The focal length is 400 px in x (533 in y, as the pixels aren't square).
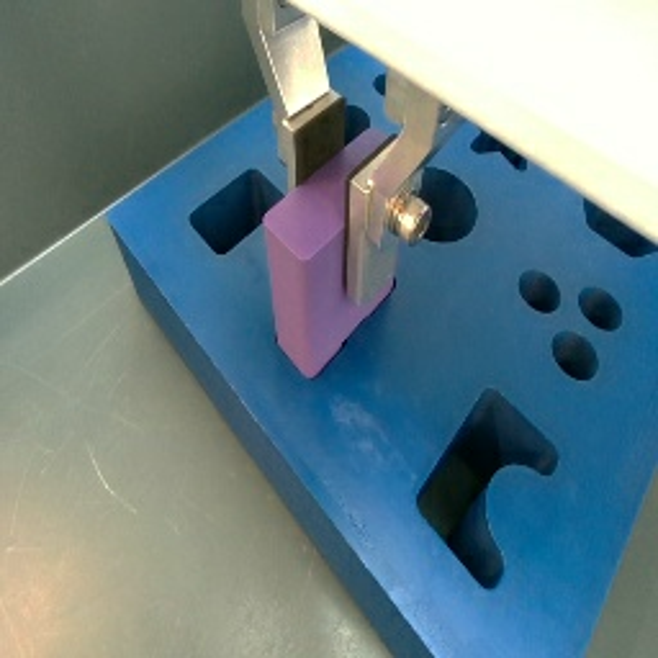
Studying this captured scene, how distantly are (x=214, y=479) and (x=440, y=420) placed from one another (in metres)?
0.105

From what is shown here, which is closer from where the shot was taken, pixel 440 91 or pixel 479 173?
pixel 440 91

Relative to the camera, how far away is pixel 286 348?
15.7 centimetres

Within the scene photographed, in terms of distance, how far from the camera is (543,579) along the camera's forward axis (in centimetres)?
12.6

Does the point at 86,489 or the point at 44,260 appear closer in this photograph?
the point at 86,489

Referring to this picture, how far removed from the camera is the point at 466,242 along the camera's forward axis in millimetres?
190

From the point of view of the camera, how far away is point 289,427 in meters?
0.146

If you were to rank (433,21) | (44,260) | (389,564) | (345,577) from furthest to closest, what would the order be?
(44,260) > (345,577) > (389,564) > (433,21)

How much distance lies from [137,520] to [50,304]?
0.382 ft

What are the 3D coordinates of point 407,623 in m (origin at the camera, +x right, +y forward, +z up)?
(0.026, 0.121, -0.067)

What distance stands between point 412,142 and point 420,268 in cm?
8.6

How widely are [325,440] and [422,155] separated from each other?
8.1 cm

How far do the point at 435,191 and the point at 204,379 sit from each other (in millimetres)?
144

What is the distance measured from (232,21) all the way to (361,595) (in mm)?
287

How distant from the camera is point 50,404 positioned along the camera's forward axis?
20.1cm

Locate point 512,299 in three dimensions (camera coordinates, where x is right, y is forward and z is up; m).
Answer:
(0.084, 0.176, 0.010)

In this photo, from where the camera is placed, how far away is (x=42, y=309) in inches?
8.90

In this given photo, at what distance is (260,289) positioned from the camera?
17.4 cm

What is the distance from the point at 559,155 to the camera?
0.061 metres

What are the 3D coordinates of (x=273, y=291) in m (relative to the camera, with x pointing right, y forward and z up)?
(-0.018, 0.148, 0.010)

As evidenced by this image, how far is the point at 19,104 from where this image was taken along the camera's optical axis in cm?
21.8

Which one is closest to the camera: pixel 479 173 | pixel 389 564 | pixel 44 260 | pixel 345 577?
pixel 389 564

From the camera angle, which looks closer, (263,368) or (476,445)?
(263,368)
